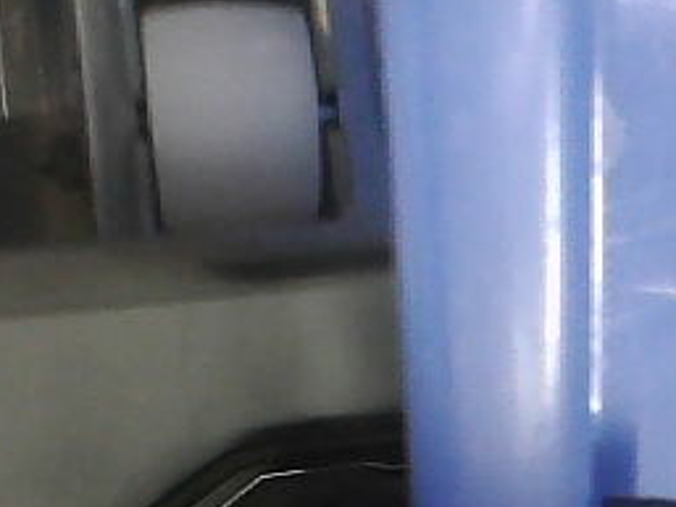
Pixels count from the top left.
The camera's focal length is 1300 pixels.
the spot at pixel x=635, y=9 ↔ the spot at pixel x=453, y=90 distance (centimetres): 6.6
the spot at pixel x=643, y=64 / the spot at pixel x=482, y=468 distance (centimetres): 7.0
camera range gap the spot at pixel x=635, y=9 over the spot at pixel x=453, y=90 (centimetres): 5.8
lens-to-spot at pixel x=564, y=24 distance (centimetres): 8.8
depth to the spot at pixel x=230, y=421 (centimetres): 95.0
